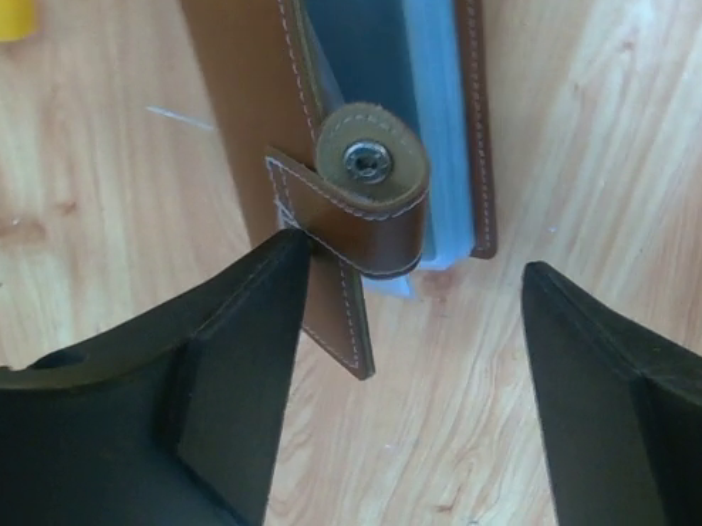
Q: Where does the card holder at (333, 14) sit, left or right, with respect to the gripper?
A: left
Q: Find the left/right offset of the curled leather strap relative to the tips of the gripper.
A: left: 0.3 in
Q: How far is the curled leather strap from where the picture was taken?
A: 4.8 in
Q: would 5 in of forward travel leave the gripper short of the card holder
A: no
